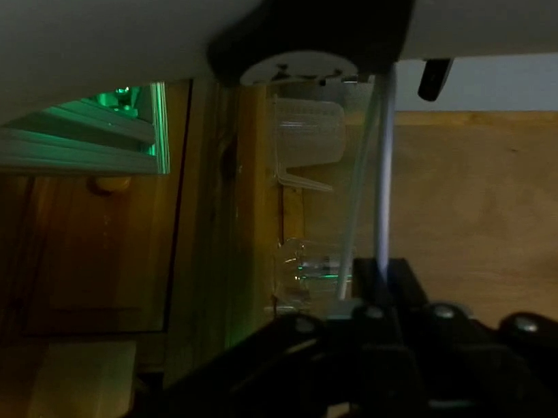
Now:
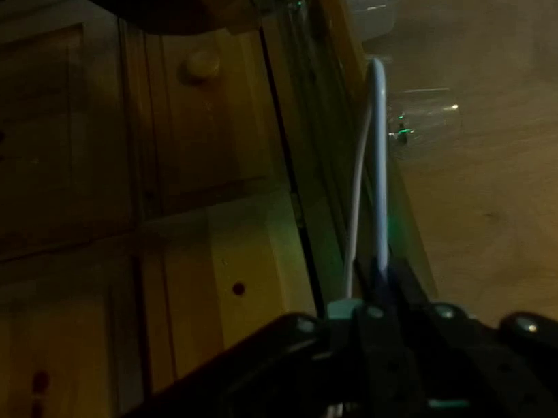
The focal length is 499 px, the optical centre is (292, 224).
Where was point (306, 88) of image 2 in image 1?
[205, 225]
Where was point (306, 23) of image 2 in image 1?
[221, 159]
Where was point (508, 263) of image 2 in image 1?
out of view
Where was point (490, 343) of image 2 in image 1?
on the gripper
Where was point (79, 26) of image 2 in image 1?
hidden
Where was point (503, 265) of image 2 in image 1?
out of view
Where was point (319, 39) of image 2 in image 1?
[227, 179]
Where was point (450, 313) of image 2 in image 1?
on the gripper
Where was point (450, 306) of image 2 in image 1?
on the gripper
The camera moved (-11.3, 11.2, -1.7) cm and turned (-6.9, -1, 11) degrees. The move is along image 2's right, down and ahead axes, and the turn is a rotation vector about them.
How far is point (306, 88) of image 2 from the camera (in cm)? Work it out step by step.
Match in image 1: (205, 225)
Lens distortion: small
With the camera's turn undone = (205, 225) rotated by (6.9, 1, -11) degrees = (210, 181)
Parallax in x = 210 − 306 = -96 px
Pixels from centre = 210 − 292 = -82 px
Depth = (focal length × move right − pixels from centre × move ahead) ÷ parallax = (499 × (-11.3) − (-82) × (-1.7)) ÷ (-96) = (-5638.7 − 139.4) ÷ (-96) = -5778.1 ÷ (-96) = 60.2 cm
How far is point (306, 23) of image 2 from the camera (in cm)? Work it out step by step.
Match in image 1: (221, 159)
Lens distortion: small
With the camera's turn undone = (221, 159) rotated by (6.9, 1, -11) degrees = (211, 112)
Parallax in x = 211 − 306 = -95 px
Pixels from centre = 211 − 292 = -81 px
Depth = (focal length × move right − pixels from centre × move ahead) ÷ parallax = (499 × (-11.3) − (-81) × (-1.7)) ÷ (-95) = (-5638.7 − 137.7) ÷ (-95) = -5776.4 ÷ (-95) = 60.8 cm
